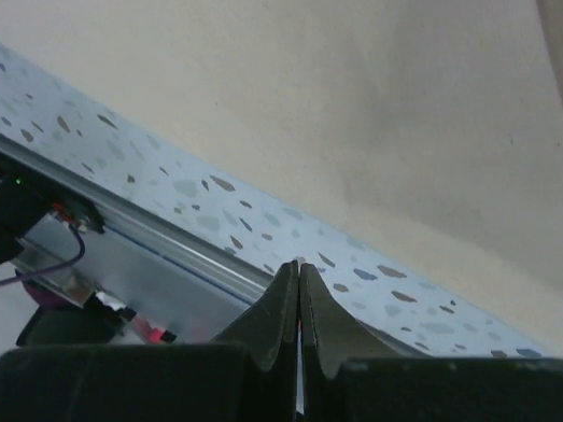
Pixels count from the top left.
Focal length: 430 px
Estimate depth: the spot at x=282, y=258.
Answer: approx. 359 millimeters
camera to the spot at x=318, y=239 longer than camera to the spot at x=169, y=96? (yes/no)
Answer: yes
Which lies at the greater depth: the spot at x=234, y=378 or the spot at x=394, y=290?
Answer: the spot at x=394, y=290
